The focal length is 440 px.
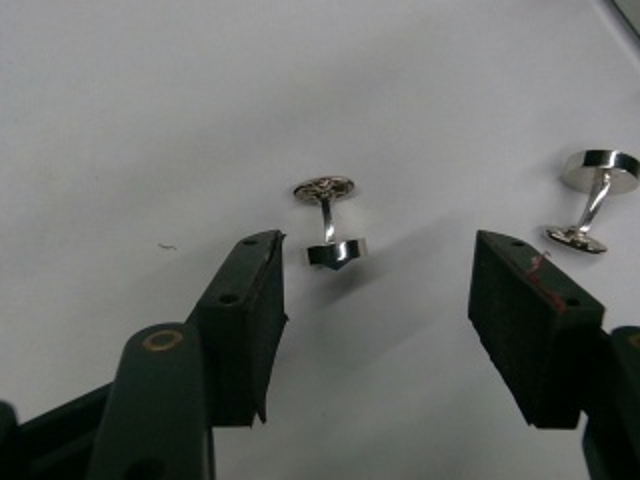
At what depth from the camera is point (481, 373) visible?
120 millimetres

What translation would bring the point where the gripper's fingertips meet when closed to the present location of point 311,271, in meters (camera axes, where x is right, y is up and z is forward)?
(-0.016, -0.001, 0.013)

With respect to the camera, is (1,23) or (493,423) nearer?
(493,423)

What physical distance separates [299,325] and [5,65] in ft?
0.40

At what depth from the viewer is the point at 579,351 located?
6.6 centimetres

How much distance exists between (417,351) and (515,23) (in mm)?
103

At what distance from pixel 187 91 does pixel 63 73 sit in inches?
1.57

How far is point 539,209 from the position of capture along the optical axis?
124 millimetres

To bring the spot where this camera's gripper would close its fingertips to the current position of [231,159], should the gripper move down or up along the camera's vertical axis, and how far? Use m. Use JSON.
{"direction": "up", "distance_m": 0.032}

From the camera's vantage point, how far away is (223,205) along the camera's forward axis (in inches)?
5.11

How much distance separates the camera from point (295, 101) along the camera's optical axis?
0.13 metres

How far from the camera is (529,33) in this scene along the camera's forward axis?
5.09 inches

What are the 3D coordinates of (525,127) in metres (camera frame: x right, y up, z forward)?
(0.061, 0.034, 0.126)

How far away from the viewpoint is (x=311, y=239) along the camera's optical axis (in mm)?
127

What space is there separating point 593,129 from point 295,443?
0.413 ft

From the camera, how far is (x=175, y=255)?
0.13 metres

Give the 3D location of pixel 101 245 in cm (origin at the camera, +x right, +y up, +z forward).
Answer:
(-6.5, -0.1, 13.1)

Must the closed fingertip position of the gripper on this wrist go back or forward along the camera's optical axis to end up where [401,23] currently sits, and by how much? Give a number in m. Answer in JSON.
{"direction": "forward", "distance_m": 0.019}

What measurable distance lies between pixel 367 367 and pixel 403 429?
0.065 feet

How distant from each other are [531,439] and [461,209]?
0.07 metres

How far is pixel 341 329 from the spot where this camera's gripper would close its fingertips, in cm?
2.2

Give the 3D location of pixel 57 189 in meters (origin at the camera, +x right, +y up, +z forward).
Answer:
(-0.079, 0.015, 0.133)

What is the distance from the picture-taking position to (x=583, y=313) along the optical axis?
65mm
